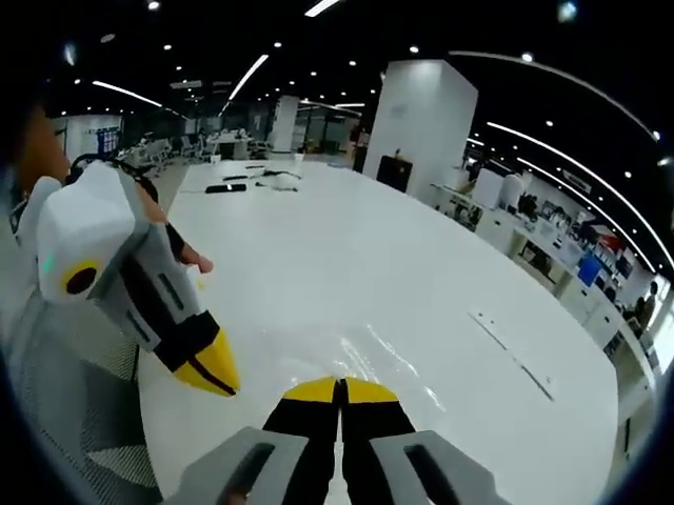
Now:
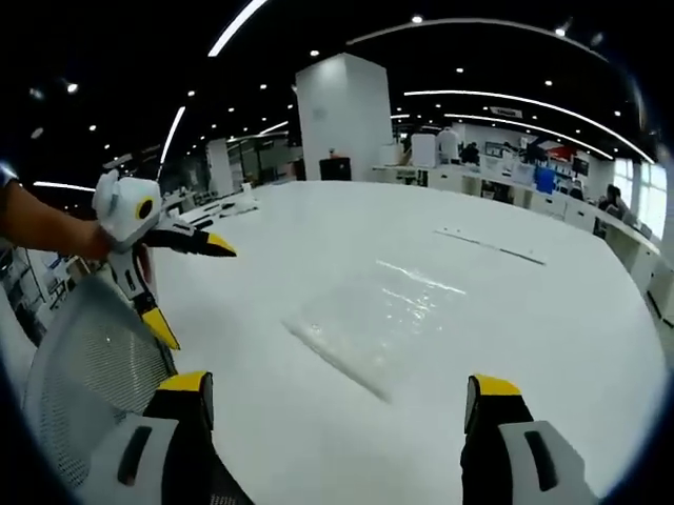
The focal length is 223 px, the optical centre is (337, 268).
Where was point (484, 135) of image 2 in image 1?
[547, 193]
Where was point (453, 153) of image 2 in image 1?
[513, 200]
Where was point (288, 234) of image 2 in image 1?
[311, 246]
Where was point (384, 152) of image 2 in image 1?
[449, 172]
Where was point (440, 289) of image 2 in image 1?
[438, 409]
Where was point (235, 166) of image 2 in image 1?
[299, 128]
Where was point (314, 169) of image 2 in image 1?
[374, 163]
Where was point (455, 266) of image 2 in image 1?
[468, 379]
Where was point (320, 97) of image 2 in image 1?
[405, 94]
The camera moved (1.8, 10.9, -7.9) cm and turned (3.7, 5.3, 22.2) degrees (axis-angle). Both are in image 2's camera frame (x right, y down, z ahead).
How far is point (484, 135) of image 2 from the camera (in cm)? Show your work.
Match in image 1: (547, 193)
Lens distortion: too large to triangulate
Estimated depth ≈ 413.6 cm
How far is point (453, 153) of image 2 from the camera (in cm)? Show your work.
Match in image 1: (513, 200)
Lens distortion: too large to triangulate
Estimated depth ≈ 315.7 cm
